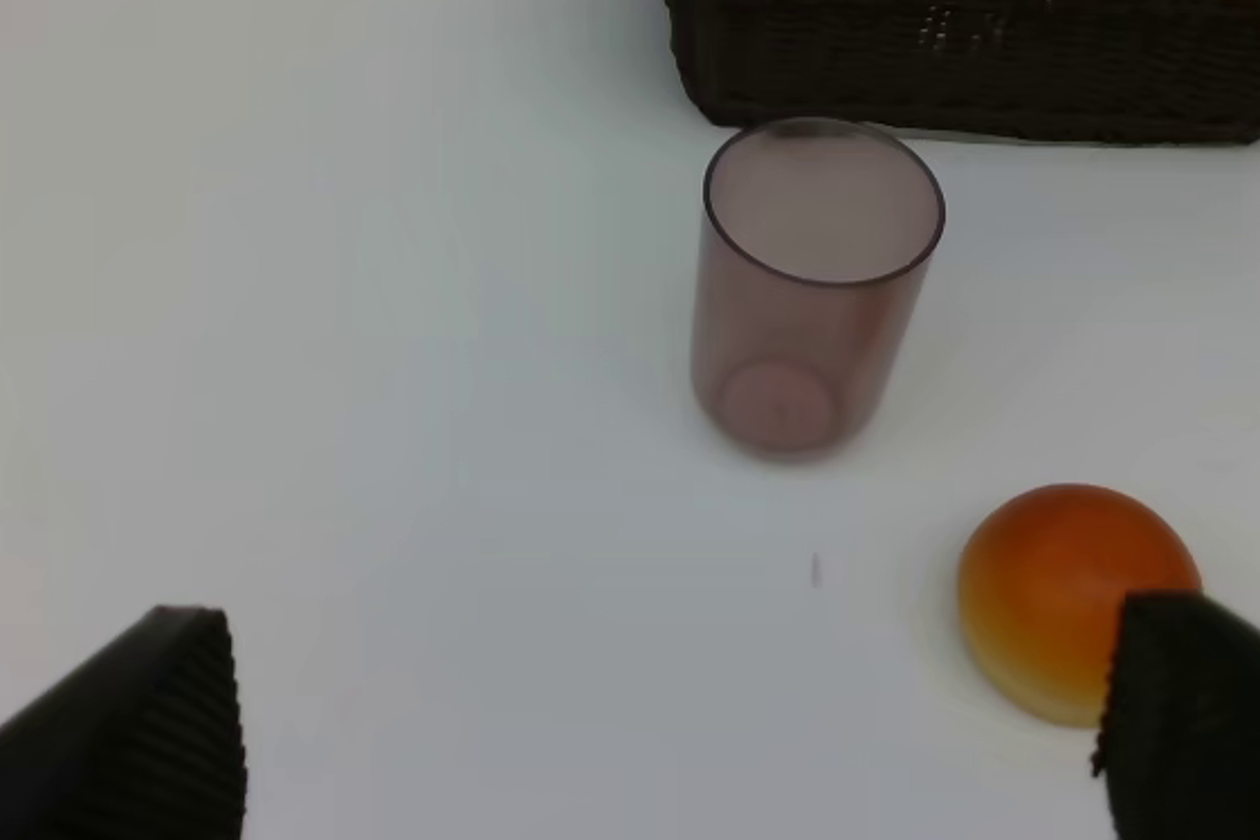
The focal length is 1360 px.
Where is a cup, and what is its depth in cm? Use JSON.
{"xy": [825, 221], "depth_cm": 43.7}
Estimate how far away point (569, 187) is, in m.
0.539
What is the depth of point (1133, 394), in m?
0.485
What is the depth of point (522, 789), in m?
0.384
